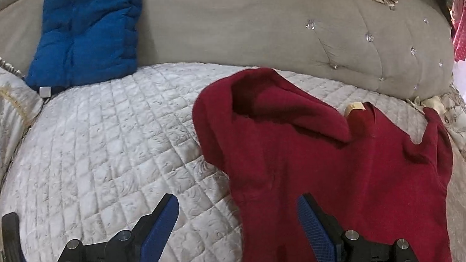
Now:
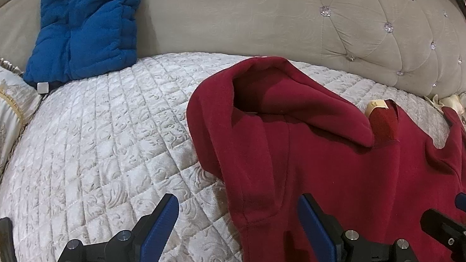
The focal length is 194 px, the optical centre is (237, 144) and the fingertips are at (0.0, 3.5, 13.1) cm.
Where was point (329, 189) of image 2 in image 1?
[311, 177]
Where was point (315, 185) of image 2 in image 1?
[300, 176]
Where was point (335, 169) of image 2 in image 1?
[316, 161]
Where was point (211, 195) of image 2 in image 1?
[212, 182]
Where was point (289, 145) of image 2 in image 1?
[277, 142]
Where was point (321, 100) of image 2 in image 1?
[304, 104]
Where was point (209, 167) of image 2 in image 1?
[211, 159]
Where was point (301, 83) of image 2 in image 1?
[287, 90]
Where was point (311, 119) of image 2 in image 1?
[295, 120]
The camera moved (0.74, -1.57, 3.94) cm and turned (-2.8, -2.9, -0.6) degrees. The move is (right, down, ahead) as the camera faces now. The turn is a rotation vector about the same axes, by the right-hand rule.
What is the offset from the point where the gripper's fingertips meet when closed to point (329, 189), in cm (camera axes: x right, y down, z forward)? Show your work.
In image 1: (311, 177)
Lens distortion: too large to triangulate
Estimated depth ≈ 16.6 cm
Right of the camera ≈ 8.7 cm
Down from the camera ≈ 4.3 cm
From the fingertips = (right, down, depth) - fingertips = (8.7, 4.3, 16.6) - (0.0, 3.5, 13.1) = (8.7, 0.8, 3.5) cm
Would closing now pinch that exact spot? no
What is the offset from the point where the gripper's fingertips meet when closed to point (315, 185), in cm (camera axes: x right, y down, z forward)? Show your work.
In image 1: (300, 176)
Lens distortion: too large to triangulate
Estimated depth ≈ 16.9 cm
Right of the camera ≈ 7.3 cm
Down from the camera ≈ 3.9 cm
From the fingertips = (right, down, depth) - fingertips = (7.3, 3.9, 16.9) - (0.0, 3.5, 13.1) = (7.3, 0.4, 3.8) cm
Would closing now pinch that exact spot? no
